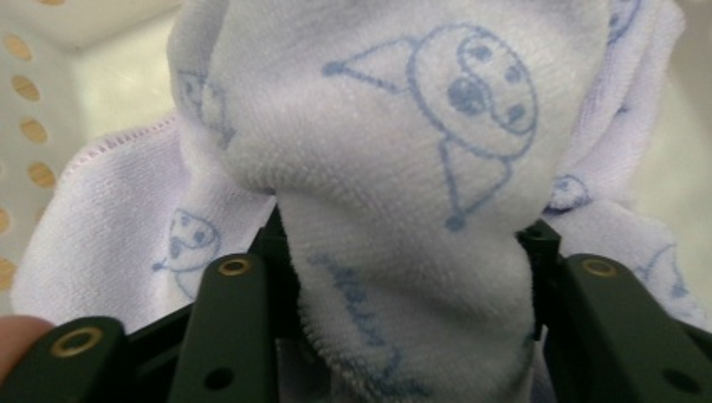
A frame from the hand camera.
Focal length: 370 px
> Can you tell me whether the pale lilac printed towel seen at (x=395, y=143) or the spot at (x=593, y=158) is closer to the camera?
The pale lilac printed towel seen at (x=395, y=143)
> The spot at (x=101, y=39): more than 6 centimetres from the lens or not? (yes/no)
Yes
